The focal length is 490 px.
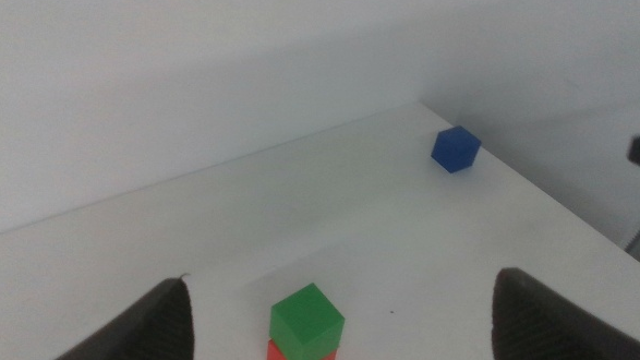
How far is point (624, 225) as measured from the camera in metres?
0.88

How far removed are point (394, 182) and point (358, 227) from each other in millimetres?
118

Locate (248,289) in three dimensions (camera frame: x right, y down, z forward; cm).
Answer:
(-9.0, 13.8, 62.0)

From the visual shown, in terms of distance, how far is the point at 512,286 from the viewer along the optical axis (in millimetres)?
107

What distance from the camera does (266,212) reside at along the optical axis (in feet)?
2.38

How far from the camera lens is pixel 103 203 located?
696mm

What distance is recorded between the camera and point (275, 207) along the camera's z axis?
73.2cm

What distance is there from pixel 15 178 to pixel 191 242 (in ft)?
0.72

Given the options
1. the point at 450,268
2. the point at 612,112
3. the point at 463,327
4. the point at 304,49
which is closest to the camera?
the point at 463,327

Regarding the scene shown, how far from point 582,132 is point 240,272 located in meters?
0.66

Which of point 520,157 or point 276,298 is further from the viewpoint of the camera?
point 520,157

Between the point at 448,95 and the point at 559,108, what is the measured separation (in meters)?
0.22

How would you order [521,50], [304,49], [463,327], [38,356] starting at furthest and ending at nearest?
1. [521,50]
2. [304,49]
3. [463,327]
4. [38,356]

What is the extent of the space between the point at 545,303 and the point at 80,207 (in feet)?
2.28

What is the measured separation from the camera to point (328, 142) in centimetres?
85.8

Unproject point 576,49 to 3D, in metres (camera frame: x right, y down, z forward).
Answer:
(0.440, -0.224, 0.849)

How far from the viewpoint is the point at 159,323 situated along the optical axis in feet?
0.32

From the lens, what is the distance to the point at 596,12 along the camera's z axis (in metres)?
0.81

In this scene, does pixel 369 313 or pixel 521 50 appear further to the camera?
pixel 521 50

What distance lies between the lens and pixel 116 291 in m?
0.59

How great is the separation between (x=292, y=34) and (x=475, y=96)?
1.616ft

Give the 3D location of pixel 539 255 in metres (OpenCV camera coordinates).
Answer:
(0.308, 0.107, 0.693)

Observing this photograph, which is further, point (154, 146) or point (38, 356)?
point (154, 146)
